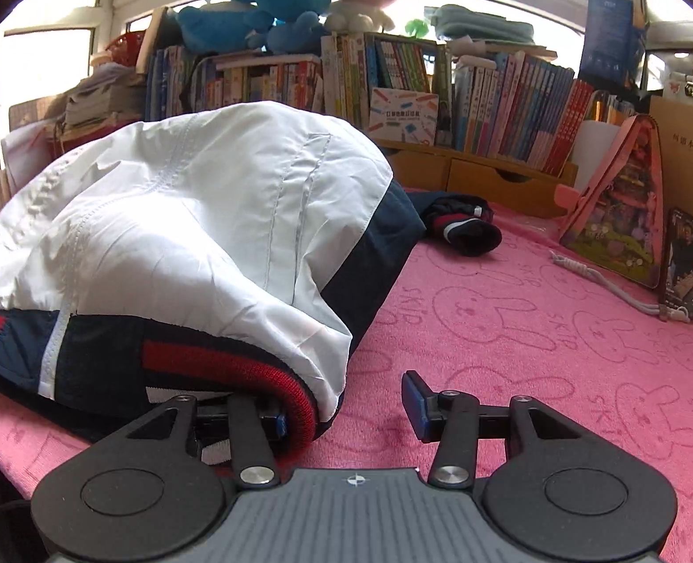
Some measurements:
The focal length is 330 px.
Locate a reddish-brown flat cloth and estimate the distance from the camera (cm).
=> Not visible
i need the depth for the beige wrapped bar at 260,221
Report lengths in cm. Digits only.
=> Beige wrapped bar not visible
